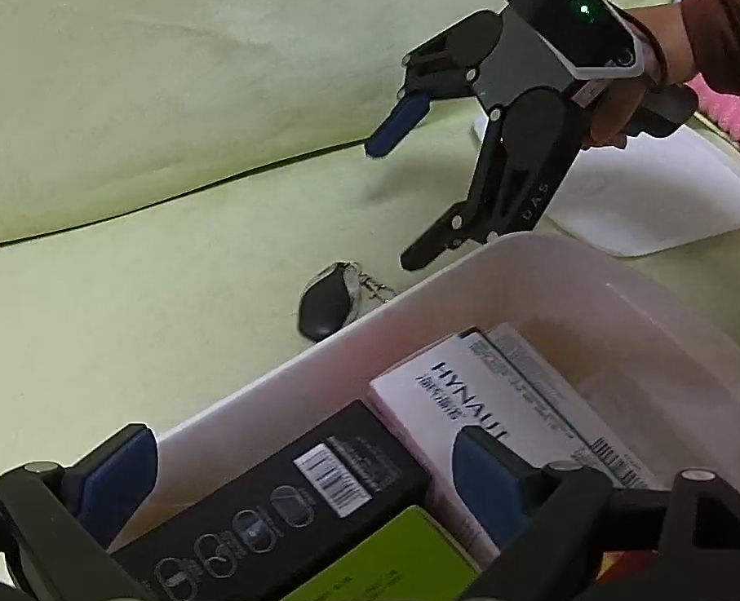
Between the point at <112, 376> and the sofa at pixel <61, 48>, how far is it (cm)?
Around 22.4 cm.
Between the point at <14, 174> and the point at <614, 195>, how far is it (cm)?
Around 48.8 cm.
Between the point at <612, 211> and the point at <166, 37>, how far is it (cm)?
Around 37.3 cm.
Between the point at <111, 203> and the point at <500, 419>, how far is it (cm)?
Around 36.8 cm.
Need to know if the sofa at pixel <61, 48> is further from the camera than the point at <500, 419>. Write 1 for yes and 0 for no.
1
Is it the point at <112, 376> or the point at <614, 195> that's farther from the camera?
It's the point at <614, 195>.
